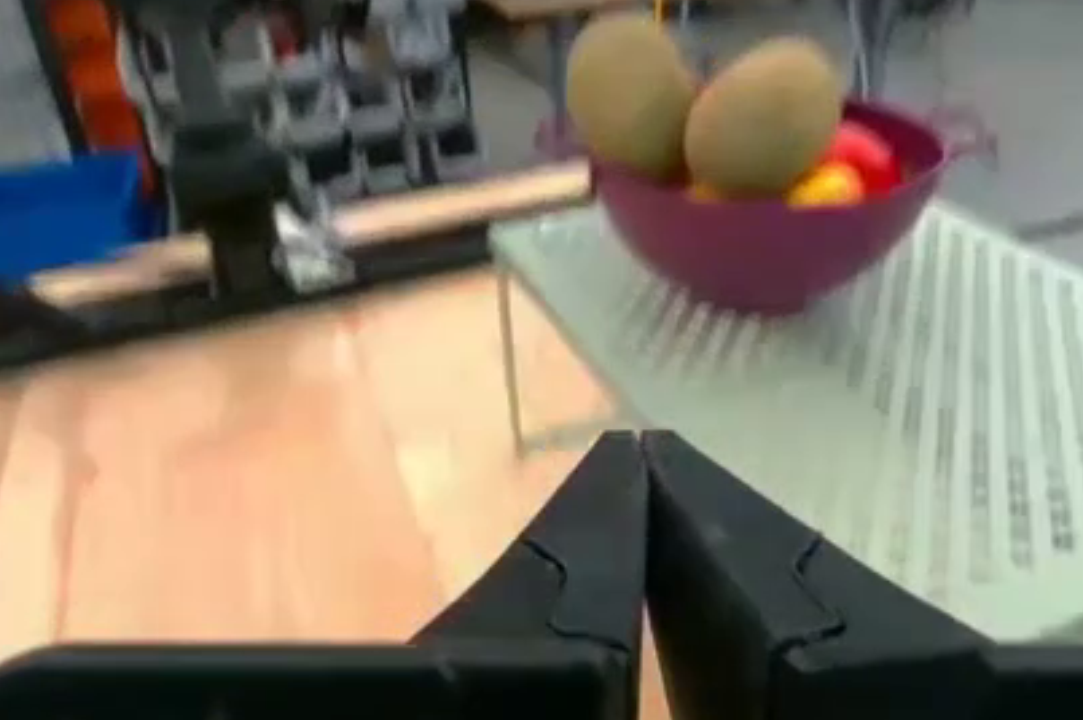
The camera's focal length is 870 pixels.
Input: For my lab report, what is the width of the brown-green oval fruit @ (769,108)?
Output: 1.9 inches
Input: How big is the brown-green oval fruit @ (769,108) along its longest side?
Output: 2.7 inches
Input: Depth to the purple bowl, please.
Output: 13.0 inches
